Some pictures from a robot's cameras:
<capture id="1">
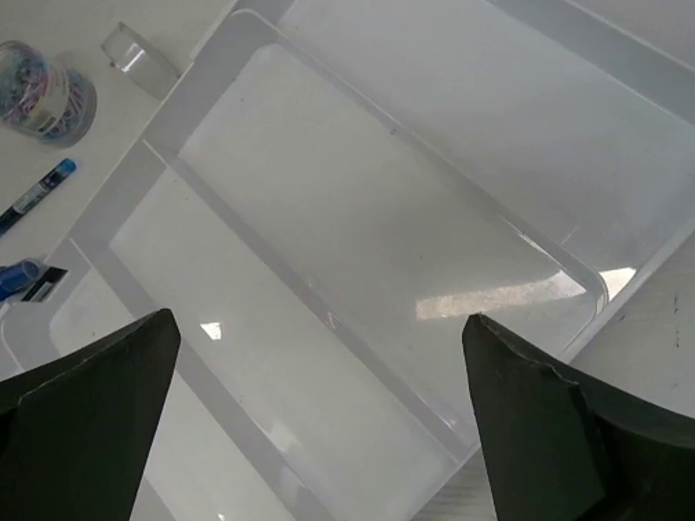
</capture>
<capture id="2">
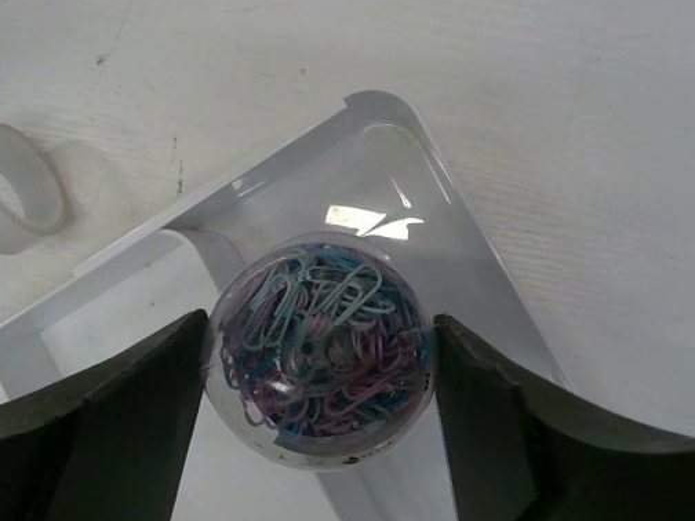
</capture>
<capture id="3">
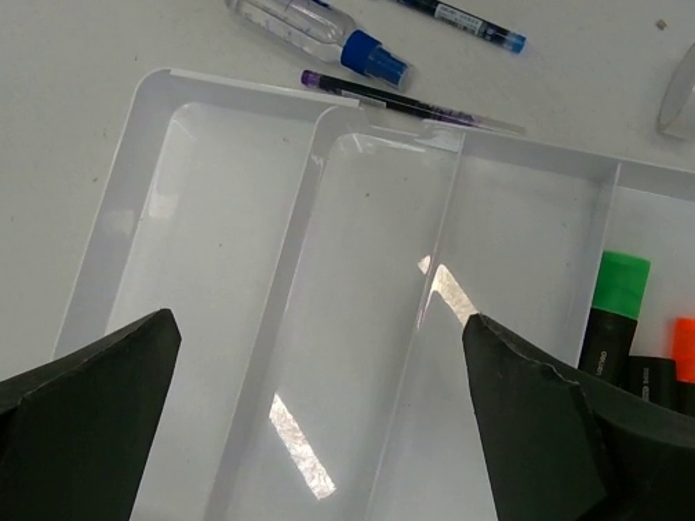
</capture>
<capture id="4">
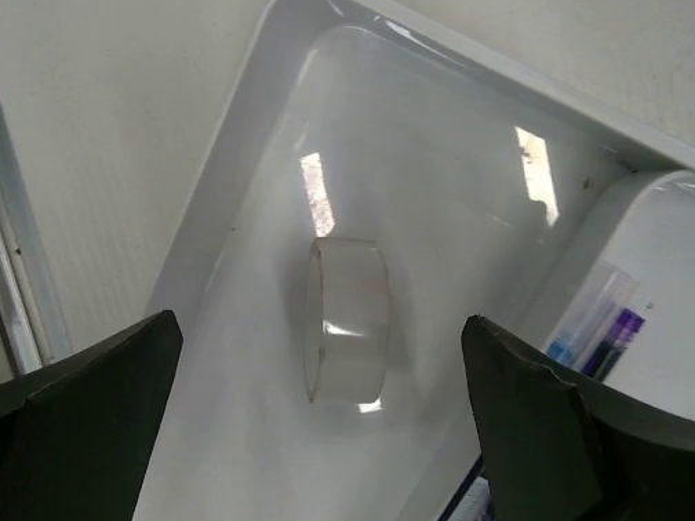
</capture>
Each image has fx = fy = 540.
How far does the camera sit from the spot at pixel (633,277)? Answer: 6.9 inches from the camera.
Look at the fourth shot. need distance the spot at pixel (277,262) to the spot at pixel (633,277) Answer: Just about 4.8 inches.
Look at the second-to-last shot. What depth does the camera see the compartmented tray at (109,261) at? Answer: The compartmented tray at (109,261) sits about 13.1 inches away.
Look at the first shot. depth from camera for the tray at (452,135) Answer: 11.7 inches or so.
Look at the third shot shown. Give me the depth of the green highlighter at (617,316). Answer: 10.8 inches.
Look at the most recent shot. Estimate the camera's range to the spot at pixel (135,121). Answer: 8.1 inches, roughly.
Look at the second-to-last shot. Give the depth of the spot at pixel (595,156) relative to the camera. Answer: I'd say 10.9 inches.
